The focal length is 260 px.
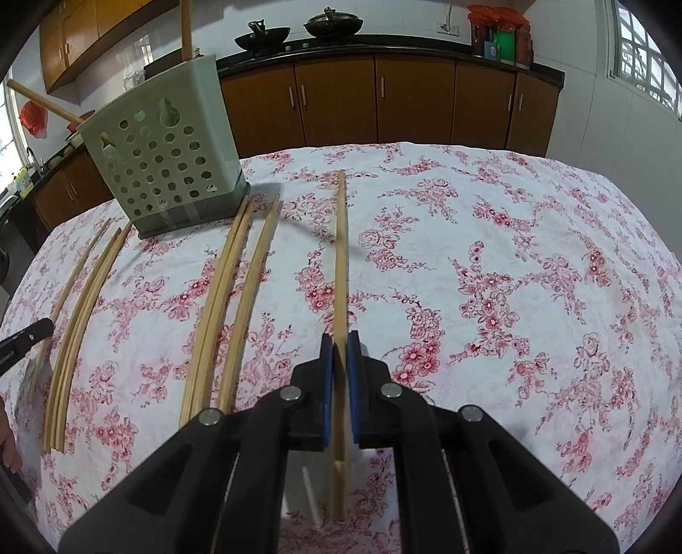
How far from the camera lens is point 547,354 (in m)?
0.112

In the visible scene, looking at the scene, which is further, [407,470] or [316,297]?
[316,297]

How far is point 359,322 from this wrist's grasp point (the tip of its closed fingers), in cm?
2.0

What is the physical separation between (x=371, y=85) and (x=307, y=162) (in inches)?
43.49

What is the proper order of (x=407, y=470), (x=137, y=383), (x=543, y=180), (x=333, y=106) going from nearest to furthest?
(x=407, y=470) < (x=137, y=383) < (x=543, y=180) < (x=333, y=106)

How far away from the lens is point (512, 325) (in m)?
0.128

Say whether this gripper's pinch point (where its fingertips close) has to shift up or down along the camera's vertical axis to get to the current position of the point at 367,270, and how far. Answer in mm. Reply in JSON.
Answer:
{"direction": "up", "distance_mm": 41}

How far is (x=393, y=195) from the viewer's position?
0.724 feet

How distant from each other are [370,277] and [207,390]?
11.7 centimetres

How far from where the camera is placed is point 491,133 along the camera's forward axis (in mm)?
1152

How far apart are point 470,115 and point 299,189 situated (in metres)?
1.389

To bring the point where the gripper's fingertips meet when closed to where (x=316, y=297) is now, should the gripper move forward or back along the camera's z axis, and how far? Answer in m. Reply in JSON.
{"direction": "forward", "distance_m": 0.025}

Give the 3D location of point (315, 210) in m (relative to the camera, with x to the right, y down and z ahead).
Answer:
(-0.020, -0.056, 0.212)

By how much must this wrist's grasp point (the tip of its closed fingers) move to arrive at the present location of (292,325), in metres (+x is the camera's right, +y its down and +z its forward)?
(-0.027, -0.010, 0.013)

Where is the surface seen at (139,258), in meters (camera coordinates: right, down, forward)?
(-0.191, -0.018, 0.197)

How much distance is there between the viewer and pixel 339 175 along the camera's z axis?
0.248 metres

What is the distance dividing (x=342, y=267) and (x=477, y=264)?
9.3 centimetres

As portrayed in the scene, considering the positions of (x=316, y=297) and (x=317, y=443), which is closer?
(x=317, y=443)

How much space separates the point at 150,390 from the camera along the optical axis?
0.382ft

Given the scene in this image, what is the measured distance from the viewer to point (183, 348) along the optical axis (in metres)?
0.135

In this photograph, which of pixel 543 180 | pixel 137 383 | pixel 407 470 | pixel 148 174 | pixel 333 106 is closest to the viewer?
pixel 407 470

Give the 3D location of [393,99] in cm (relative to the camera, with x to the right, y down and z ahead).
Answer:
(26.8, -89.0, 106.1)

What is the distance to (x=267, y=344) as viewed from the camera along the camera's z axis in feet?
0.446

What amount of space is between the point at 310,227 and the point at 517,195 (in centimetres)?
21.8

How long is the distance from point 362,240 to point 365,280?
37mm

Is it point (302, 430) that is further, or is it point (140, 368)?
point (140, 368)

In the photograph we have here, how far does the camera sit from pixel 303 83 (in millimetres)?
992
